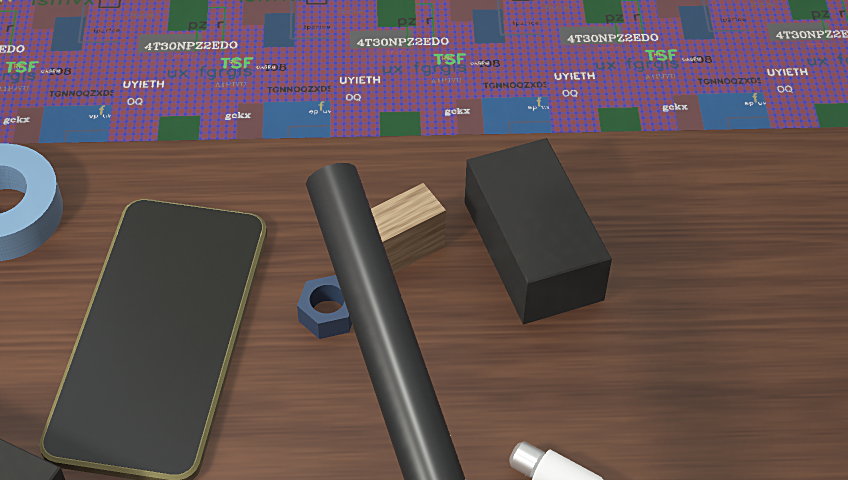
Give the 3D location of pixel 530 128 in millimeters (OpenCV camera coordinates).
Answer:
(136, -142, 1955)

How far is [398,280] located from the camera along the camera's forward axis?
75.8cm

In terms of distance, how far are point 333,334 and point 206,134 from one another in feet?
4.07

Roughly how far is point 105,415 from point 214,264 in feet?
0.32

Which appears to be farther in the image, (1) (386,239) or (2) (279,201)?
(2) (279,201)

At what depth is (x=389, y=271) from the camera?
23.57 inches

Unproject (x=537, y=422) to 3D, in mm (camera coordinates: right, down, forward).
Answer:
(53, 85, 710)

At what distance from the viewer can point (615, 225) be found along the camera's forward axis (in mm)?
781

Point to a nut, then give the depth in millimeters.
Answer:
[323,320], 727 millimeters

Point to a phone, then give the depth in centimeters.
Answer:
(156,343), 72.5 centimeters

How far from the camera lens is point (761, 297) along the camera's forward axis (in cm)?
75.4

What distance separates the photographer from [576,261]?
2.368 feet

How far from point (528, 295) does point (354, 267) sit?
0.15 m

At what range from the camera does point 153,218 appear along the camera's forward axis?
770 millimetres

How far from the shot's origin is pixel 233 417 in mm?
710

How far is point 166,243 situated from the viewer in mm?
761

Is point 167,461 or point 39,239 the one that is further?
point 39,239

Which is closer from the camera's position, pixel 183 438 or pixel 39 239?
pixel 183 438

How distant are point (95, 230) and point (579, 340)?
0.25 meters
